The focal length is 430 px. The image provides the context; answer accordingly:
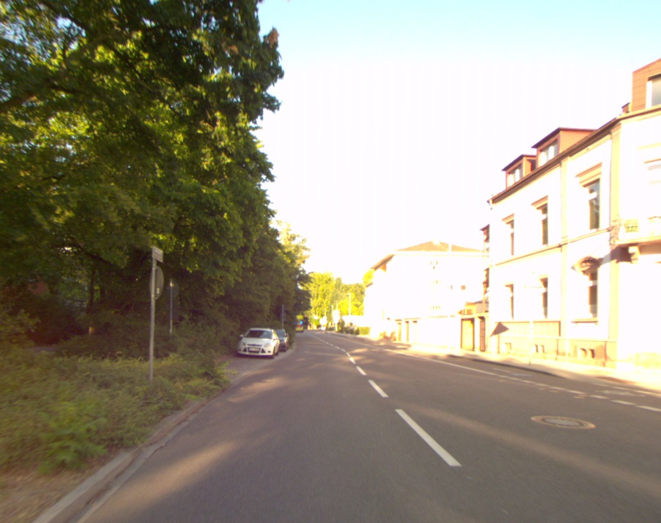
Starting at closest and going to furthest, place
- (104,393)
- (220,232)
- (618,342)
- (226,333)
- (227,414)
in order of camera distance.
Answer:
(104,393)
(227,414)
(220,232)
(618,342)
(226,333)

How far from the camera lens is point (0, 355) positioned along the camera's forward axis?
7.17 m

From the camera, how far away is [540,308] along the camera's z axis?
22.5 meters

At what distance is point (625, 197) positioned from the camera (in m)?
17.4

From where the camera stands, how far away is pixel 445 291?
5263 centimetres

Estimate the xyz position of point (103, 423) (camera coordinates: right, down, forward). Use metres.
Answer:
(-2.76, 1.94, 4.73)

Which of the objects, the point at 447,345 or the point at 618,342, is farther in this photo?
the point at 447,345

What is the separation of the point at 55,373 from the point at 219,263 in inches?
290

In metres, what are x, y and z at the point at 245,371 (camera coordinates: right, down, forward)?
(-3.19, 4.05, 15.15)

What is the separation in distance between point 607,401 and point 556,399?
1158 mm

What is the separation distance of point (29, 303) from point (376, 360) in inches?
806

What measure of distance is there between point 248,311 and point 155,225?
712 inches

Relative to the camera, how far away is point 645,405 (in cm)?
982

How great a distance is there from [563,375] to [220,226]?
12921 millimetres

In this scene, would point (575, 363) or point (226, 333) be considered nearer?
point (575, 363)

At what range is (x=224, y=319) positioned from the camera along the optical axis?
2384 cm

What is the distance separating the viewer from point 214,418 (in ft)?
24.0

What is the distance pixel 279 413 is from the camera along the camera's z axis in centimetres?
776

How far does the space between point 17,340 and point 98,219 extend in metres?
2.62

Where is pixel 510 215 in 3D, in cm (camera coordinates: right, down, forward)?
(1005, -239, 2588)

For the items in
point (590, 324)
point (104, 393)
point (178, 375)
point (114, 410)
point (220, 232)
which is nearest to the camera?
point (114, 410)

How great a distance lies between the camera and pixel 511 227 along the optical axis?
2634 cm

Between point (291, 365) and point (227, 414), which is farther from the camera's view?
point (291, 365)
